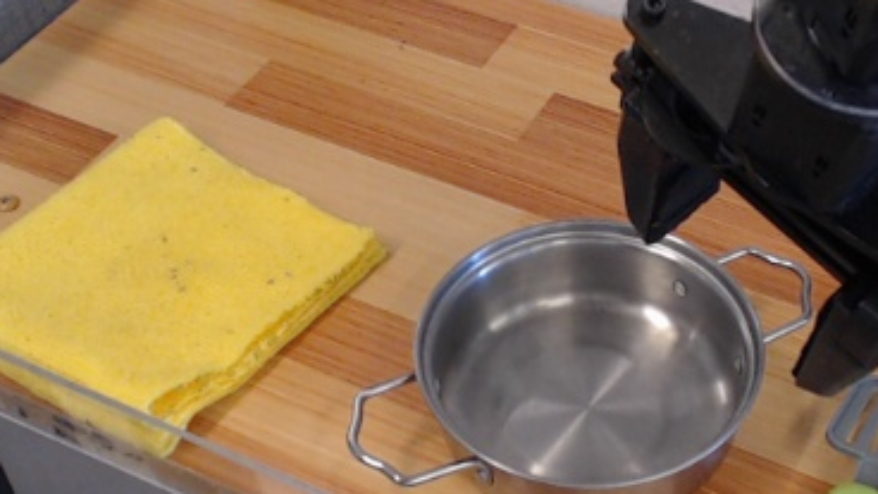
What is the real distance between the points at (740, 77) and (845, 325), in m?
0.057
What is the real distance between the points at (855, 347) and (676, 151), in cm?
5.8
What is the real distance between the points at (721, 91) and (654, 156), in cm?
2.6
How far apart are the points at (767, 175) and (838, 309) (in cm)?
3.4
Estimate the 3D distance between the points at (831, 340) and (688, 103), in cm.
6.1
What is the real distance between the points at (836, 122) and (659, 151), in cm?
6.0
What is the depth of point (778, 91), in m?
0.277
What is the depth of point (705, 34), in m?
0.312
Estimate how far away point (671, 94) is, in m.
0.319
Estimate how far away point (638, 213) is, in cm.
35.2
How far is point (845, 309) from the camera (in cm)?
30.4
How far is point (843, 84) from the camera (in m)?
0.254
